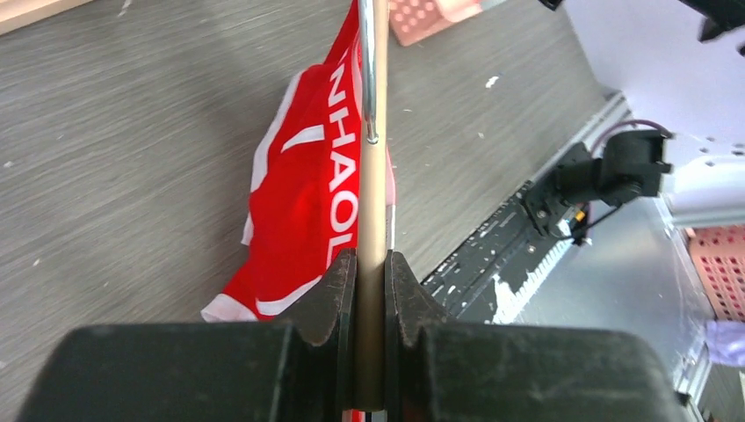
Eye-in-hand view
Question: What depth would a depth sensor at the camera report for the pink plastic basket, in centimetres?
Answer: 75.4

